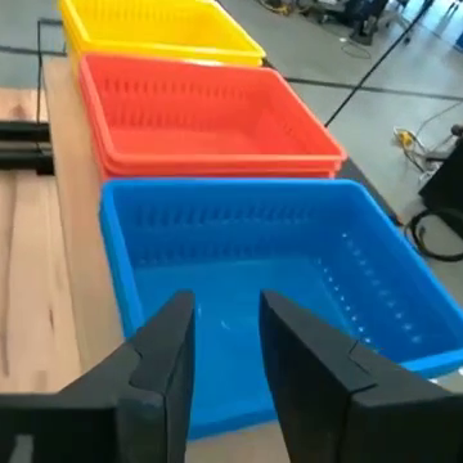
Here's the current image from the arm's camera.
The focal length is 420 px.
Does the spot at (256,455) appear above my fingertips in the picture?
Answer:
no
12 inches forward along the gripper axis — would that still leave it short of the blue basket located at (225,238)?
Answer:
no
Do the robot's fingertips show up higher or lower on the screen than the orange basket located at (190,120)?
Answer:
lower
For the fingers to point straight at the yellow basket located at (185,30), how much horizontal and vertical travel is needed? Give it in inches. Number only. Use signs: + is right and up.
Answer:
(-0.7, 3.9)
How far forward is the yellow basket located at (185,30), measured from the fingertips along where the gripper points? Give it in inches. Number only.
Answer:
14.2
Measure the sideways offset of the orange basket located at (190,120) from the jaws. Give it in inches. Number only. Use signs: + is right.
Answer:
-0.5
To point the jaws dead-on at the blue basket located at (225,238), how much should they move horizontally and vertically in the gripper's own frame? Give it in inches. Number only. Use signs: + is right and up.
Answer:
(0.4, -1.3)
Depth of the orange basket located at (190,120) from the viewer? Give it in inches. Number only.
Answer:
13.1
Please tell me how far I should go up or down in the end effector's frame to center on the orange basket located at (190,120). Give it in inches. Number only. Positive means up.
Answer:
0.9
